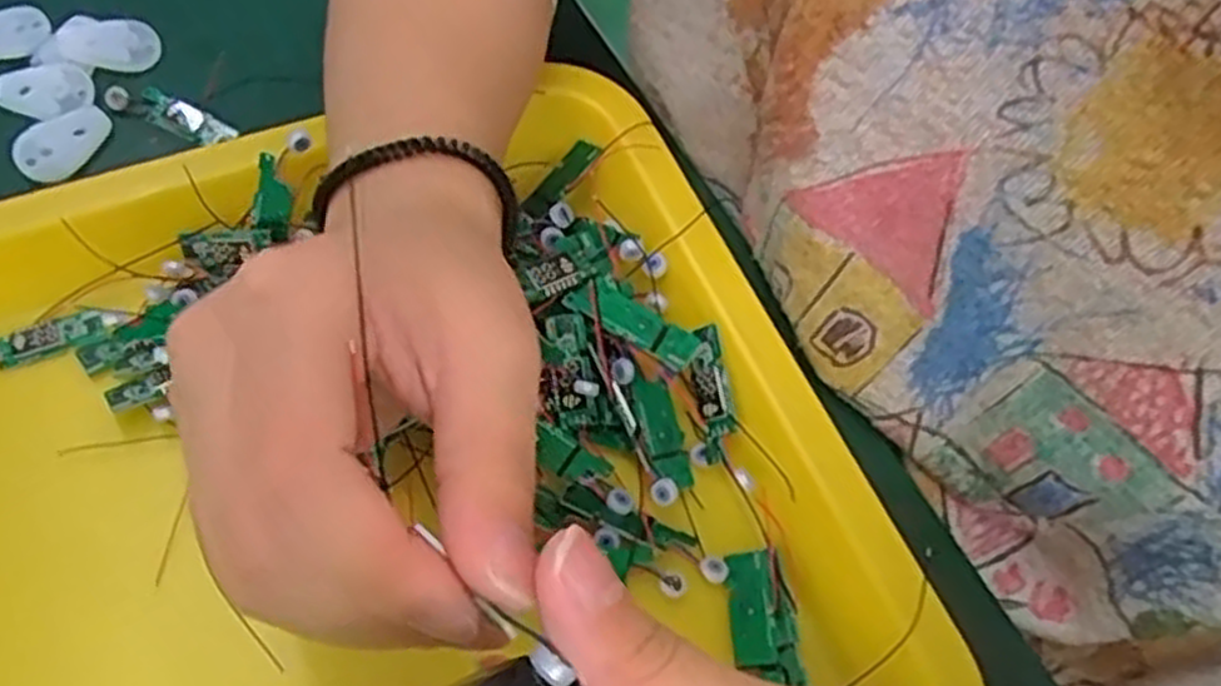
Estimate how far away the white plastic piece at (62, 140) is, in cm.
34.1
